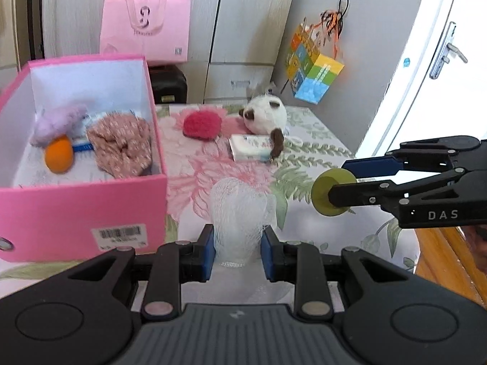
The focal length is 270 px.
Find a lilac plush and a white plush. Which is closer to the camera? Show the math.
Lilac plush: at (56, 119), depth: about 27.6 cm
White plush: at (264, 113), depth: about 42.5 cm
Comparison: 27.6 < 42.5
Closer to the camera: lilac plush
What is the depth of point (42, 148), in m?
0.325
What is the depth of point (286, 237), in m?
0.311
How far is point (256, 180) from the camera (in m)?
0.381
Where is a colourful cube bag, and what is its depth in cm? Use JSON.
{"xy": [315, 71], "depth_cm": 84.1}
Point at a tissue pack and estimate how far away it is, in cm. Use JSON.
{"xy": [249, 147], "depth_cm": 40.3}
